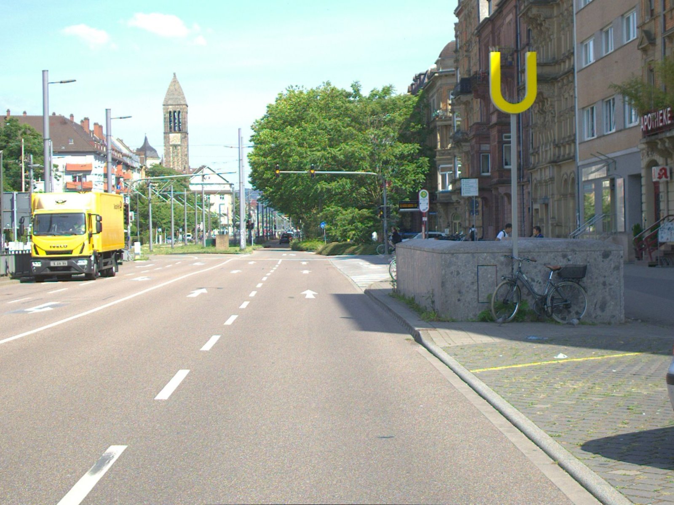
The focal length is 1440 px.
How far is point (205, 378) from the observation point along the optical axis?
15.1 m

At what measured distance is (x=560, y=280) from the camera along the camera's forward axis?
78.8ft

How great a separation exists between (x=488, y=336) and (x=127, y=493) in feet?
41.8

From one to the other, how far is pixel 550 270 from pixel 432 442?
1380 centimetres

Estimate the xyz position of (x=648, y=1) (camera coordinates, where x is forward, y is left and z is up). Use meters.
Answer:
(57.49, -12.35, 9.92)

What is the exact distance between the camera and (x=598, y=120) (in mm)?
68564

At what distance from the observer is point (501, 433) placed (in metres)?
11.1

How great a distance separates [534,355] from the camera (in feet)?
58.5

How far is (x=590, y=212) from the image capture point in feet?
229

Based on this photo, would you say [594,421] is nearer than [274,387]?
Yes

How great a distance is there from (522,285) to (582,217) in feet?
168

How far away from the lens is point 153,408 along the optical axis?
12.5 metres

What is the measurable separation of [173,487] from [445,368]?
8.13m

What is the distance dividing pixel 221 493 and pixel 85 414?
152 inches

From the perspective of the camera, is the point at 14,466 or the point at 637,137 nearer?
the point at 14,466

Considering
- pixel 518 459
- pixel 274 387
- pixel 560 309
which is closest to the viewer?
pixel 518 459

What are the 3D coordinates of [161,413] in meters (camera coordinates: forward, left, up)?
(12.06, 1.47, -1.34)

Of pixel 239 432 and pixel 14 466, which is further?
pixel 239 432

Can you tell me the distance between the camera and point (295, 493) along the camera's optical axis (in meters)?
8.47

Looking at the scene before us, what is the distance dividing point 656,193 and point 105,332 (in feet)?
122

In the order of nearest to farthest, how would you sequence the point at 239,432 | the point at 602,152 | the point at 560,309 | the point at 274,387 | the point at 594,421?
the point at 239,432 → the point at 594,421 → the point at 274,387 → the point at 560,309 → the point at 602,152

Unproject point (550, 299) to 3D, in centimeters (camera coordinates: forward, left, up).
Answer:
(2376, -351, -77)

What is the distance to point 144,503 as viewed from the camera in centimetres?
806
